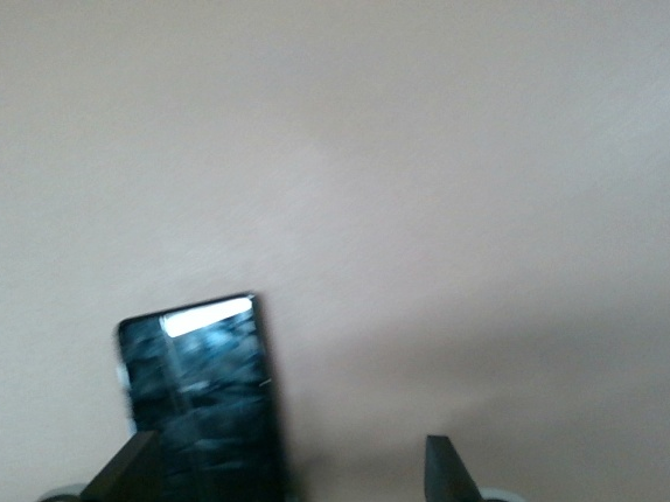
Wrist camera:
TCP move to the slim phone (L/R, U/D, F/B)	Left 5.0 centimetres / up 0.7 centimetres / forward 5.3 centimetres.
